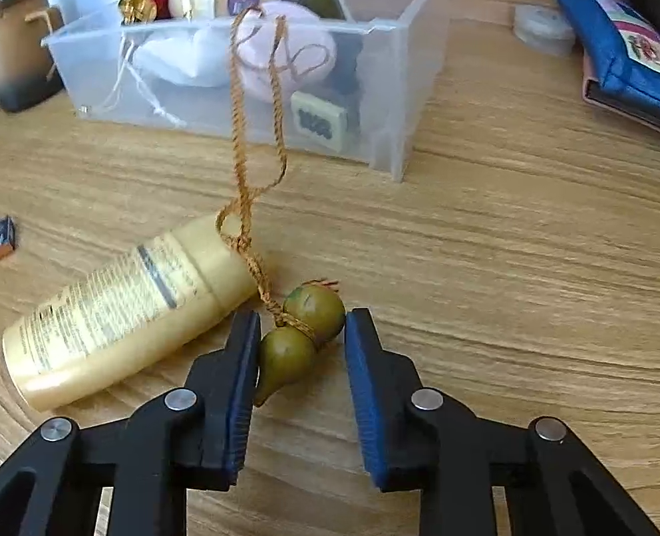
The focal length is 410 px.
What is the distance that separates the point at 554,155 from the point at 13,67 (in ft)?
1.442

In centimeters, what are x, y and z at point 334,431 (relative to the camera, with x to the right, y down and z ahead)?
(0.2, 5.2, 12.2)

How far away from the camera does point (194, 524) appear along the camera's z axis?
102 millimetres

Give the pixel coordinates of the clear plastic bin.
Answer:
(412,71)

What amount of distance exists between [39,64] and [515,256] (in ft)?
1.342

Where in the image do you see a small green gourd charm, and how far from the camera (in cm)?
(313, 310), 12.0 cm

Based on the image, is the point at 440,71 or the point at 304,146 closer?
the point at 304,146

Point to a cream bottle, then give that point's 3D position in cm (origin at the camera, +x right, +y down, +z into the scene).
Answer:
[126, 310], at (-6.5, 1.5, 12.1)

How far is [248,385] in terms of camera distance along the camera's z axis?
0.091m

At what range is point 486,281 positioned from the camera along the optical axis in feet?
0.511

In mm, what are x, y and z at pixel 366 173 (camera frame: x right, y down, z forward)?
(18, -47, 201)

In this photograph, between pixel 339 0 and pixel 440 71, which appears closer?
pixel 339 0

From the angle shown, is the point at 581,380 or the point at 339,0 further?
the point at 339,0

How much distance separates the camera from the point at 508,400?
124 mm

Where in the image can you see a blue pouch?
[645, 59]

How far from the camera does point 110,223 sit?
18.8 centimetres

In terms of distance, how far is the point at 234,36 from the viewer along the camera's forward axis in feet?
0.501

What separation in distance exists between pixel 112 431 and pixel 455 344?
0.367ft

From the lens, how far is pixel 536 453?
0.209ft

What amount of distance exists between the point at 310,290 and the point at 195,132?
16.0 cm

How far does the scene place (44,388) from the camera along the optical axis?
0.353 feet
